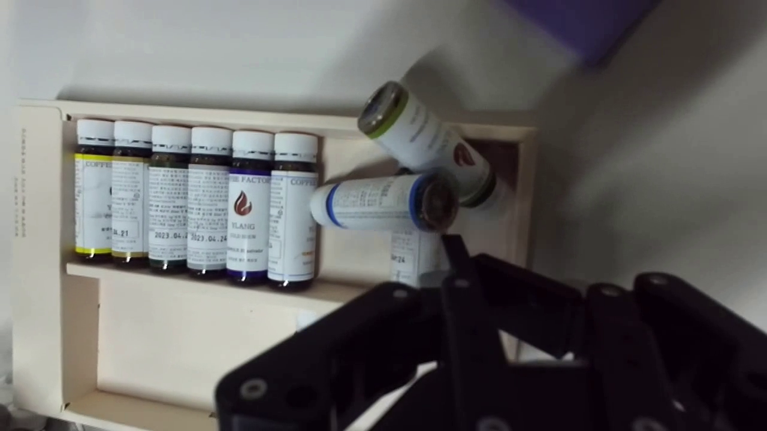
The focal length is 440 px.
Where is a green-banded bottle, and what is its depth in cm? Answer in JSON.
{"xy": [431, 140], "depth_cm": 16.4}
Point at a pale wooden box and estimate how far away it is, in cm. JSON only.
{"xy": [42, 258], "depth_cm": 24.4}
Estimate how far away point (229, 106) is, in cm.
24.3
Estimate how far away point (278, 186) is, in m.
0.212
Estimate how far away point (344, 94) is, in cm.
22.9
